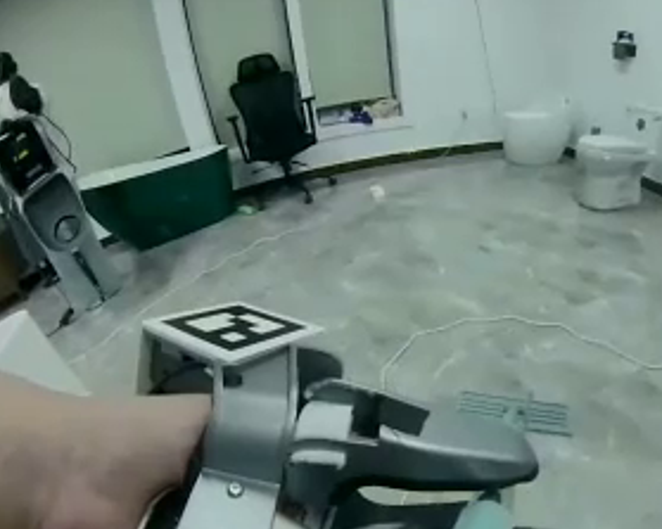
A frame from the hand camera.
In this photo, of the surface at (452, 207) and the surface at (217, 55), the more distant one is the surface at (217, 55).
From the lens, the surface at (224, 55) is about 3.13 metres away.
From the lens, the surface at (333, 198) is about 2.88 metres away.
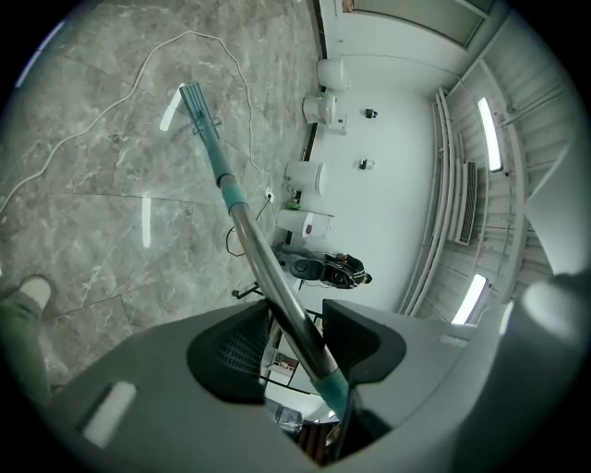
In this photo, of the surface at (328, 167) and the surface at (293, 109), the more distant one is the surface at (328, 167).
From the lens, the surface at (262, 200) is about 1.37 metres away.
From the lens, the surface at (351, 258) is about 1.89 metres away.
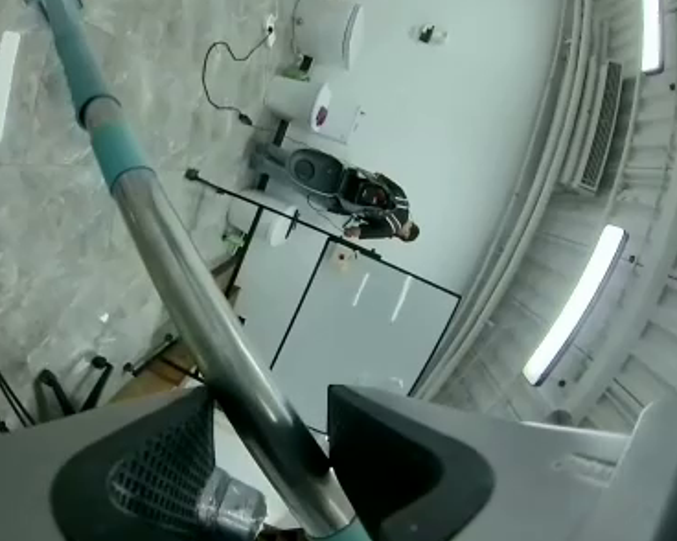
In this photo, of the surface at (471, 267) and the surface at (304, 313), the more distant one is the surface at (471, 267).
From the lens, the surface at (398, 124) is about 2.57 metres away.
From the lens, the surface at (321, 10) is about 1.56 metres away.
